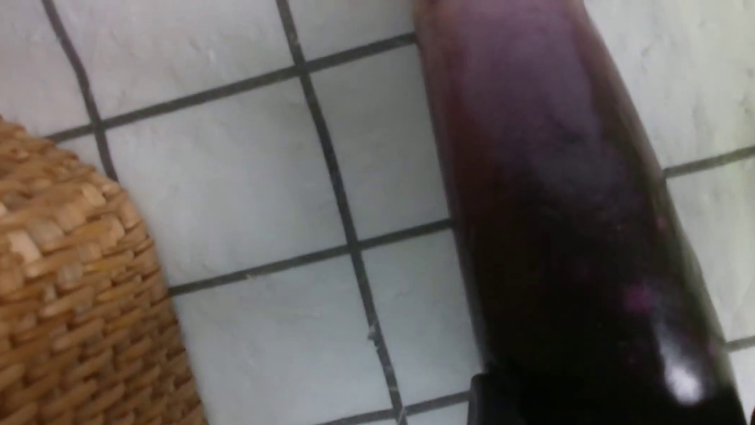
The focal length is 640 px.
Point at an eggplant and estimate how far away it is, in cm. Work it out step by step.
Location: (598, 332)
Opposite edges: (469, 290), (680, 228)
Apparent size = √((680 − 469)² + (290 − 228)²) = 220 px
Real size ≈ 3.6 cm
Depth = focal length × real size ÷ apparent size = 640 × 3.6 ÷ 220 = 10.5 cm
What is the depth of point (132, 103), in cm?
14.7
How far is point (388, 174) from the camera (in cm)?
14.4
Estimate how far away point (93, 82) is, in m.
0.147
